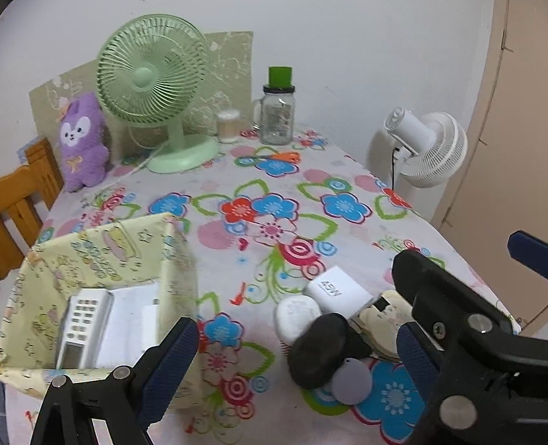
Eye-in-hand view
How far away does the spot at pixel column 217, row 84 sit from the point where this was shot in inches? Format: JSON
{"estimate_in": 22.2}
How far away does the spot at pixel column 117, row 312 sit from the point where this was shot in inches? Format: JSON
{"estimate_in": 9.2}
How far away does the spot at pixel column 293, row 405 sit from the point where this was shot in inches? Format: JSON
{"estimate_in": 6.9}
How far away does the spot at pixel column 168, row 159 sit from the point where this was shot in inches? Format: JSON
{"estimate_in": 19.3}
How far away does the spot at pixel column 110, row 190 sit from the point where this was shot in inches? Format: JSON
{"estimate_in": 17.7}
